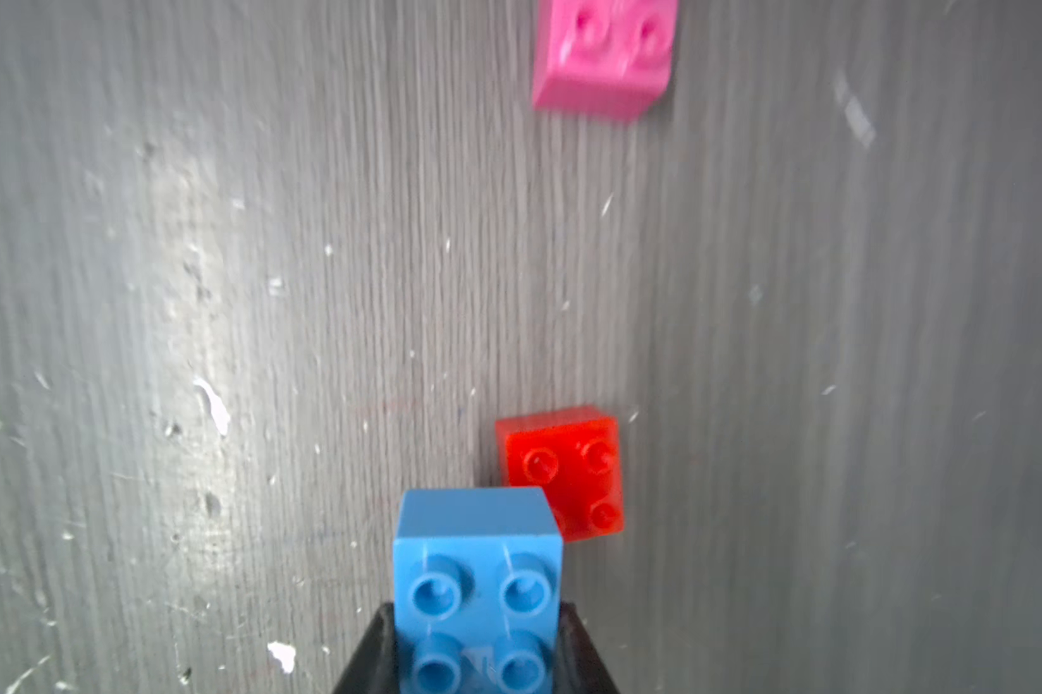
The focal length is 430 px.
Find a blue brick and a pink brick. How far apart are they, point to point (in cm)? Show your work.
Blue brick: pixel (478, 541), depth ≈ 7.5 cm
Pink brick: pixel (605, 43), depth ≈ 10.3 cm
Difference in the image plane ≈ 10.7 cm
Depth difference = 10.3 - 7.5 = 2.8 cm
Total distance = √(difference in the image plane² + depth difference²) = √(10.7² + 2.8²) = 11.1 cm
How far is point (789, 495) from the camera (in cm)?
14.6
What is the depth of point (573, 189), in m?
0.126
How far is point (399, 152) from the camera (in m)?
0.120
